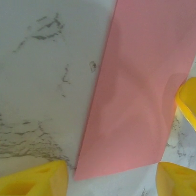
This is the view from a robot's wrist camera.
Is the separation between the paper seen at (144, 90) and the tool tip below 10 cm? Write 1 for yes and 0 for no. 1
